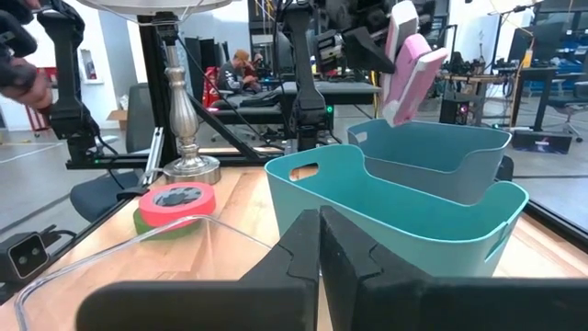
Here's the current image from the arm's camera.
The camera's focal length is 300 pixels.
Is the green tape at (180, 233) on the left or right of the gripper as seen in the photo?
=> left
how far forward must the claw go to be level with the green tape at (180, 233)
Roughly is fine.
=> 0.31 m
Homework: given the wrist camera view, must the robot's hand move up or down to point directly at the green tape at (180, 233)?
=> down
